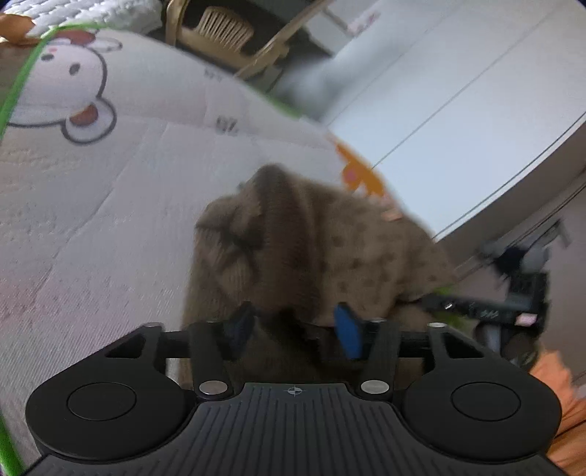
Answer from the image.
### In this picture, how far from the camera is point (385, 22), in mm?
About 998 mm

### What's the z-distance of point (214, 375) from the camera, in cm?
About 6.4 cm

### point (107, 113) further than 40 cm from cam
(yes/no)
No

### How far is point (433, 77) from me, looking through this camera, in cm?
About 82.8 cm

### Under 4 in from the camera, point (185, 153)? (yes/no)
No

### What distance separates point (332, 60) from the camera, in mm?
About 1257 mm

